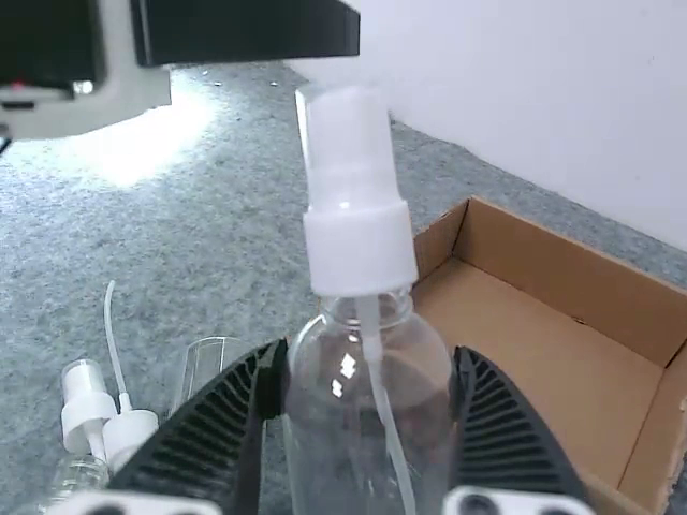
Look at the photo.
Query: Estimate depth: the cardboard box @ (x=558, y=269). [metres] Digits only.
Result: 0.309
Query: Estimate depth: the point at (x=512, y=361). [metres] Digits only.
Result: 0.286
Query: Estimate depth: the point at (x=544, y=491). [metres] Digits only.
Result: 0.080
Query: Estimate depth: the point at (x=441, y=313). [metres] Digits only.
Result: 0.311
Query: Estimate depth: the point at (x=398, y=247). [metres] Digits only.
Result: 0.106
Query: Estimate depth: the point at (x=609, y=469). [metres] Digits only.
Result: 0.237
